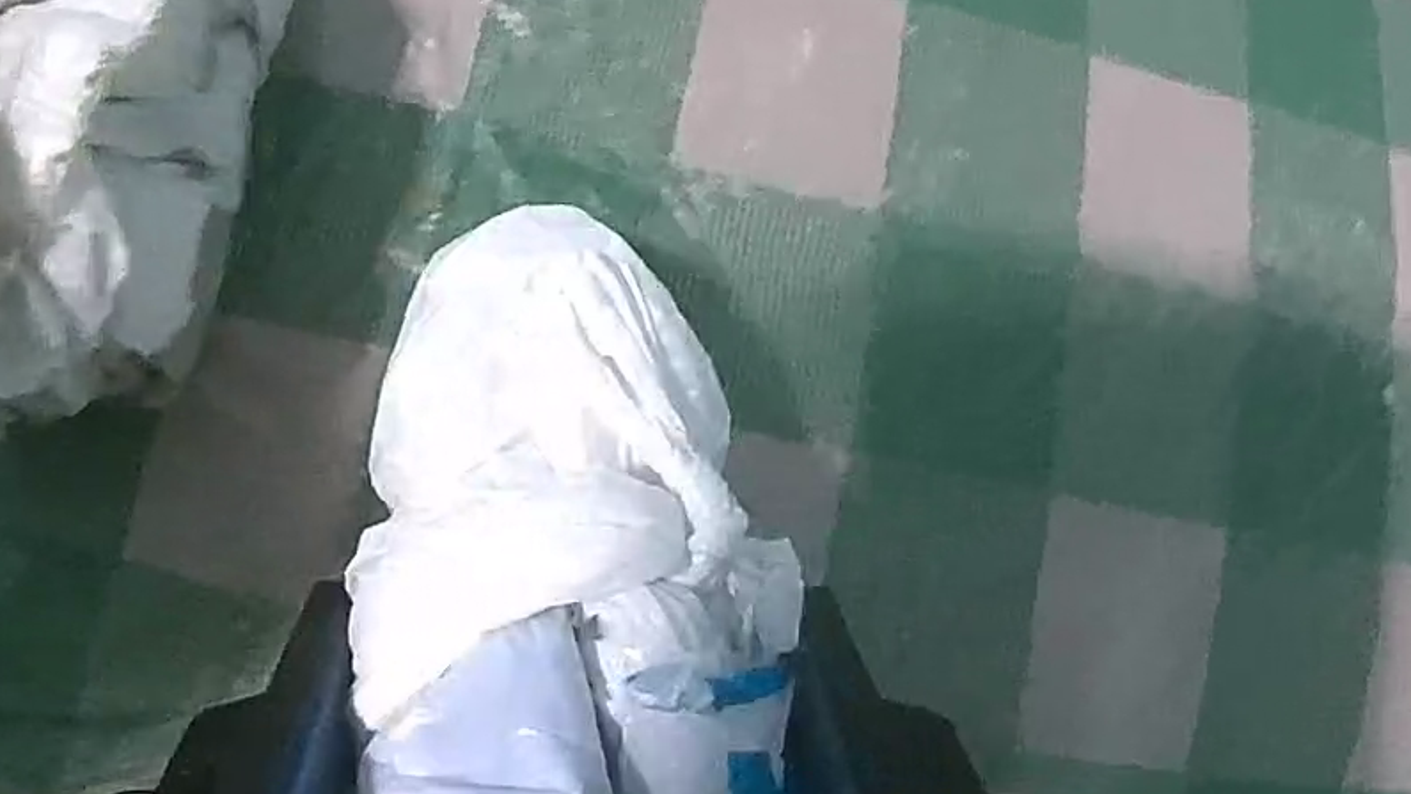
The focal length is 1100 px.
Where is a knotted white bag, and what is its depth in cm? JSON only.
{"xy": [563, 617], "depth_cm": 9.2}
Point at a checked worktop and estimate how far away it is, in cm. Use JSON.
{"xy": [1149, 84], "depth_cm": 15.2}
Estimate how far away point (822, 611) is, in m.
0.108
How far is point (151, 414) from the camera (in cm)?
13.8
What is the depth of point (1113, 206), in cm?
14.8
